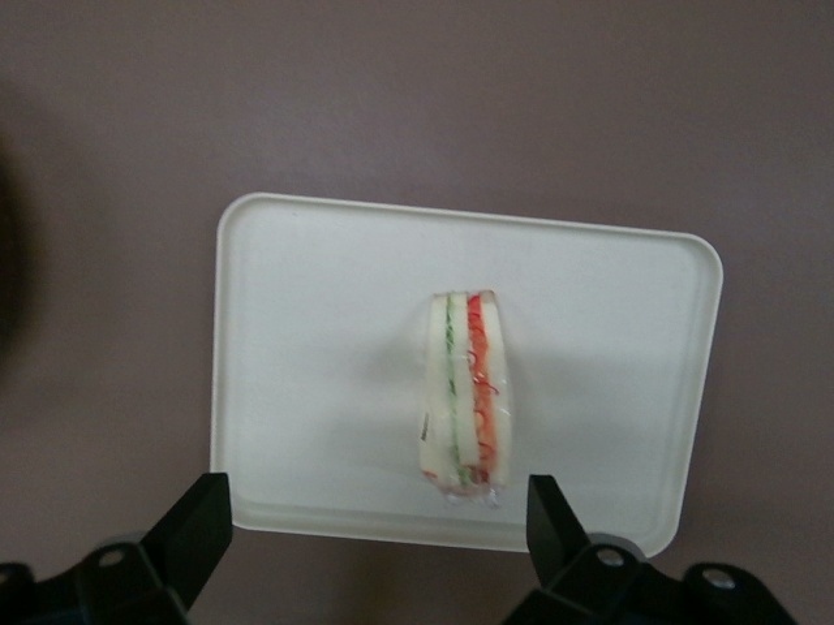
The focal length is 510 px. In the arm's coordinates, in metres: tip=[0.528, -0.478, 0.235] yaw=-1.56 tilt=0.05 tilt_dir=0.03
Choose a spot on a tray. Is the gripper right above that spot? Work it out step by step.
Tray: at (329, 283)
Where the gripper would land: (403, 350)
Gap right in the image ≈ -0.056 m
Gap up in the image ≈ 0.054 m
Image right, in the arm's axes = (cos(yaw), sin(yaw)) = (cos(-1.56), sin(-1.56)) = (0.011, -1.000)
Image up, in the arm's axes = (-sin(yaw), cos(yaw)) = (1.000, 0.011)
Move = gap right * image right + gap up * image up = -0.056 * (0.011, -1.000) + 0.054 * (1.000, 0.011) = (0.053, 0.057) m
New position = tip + move = (0.528, -0.478) + (0.053, 0.057) = (0.581, -0.421) m
Distance to move = sqrt(0.053^2 + 0.057^2) = 0.078 m
Lined up (within 0.02 m)? 0.078 >= 0.02, so no
